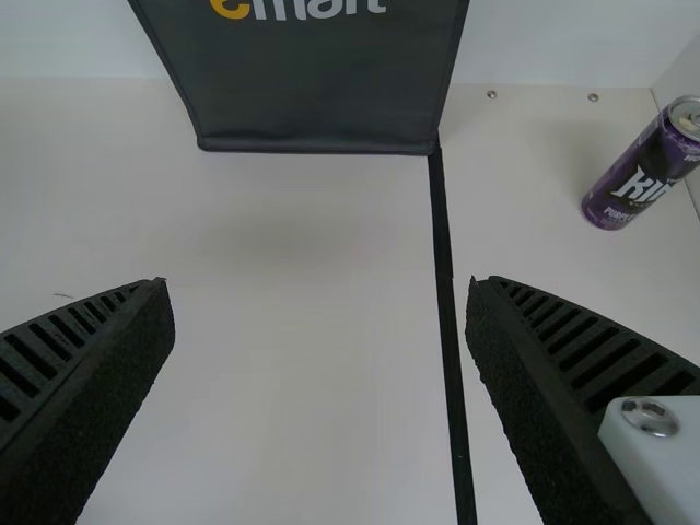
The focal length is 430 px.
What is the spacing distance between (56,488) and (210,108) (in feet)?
1.565

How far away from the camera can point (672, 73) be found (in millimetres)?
566

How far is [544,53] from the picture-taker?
55.7cm

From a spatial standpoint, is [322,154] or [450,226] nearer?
[450,226]

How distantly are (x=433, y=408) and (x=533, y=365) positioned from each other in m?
0.358

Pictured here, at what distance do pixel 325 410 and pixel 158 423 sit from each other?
15.8 centimetres

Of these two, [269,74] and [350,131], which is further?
[350,131]

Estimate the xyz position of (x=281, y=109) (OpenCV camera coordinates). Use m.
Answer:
(-0.078, -0.171, 0.483)

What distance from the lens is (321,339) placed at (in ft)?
1.441

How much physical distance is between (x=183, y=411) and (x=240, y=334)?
8.9 centimetres

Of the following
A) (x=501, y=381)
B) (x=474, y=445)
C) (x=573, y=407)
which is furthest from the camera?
(x=474, y=445)

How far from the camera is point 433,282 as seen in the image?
468mm

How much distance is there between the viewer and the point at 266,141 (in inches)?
20.77

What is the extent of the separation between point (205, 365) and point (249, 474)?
0.364 ft

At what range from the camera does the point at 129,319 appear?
92mm

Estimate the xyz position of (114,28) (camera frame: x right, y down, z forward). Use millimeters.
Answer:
(-293, -289, 526)

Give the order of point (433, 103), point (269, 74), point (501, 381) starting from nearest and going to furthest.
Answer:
point (501, 381), point (269, 74), point (433, 103)

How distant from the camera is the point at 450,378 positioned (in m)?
0.425

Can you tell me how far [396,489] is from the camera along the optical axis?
383mm

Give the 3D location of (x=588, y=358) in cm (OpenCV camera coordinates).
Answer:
(4.4, 1.8, 7.9)

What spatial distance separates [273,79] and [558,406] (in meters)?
0.446

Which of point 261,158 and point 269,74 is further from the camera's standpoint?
point 261,158

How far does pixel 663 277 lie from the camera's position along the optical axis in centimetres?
47.7
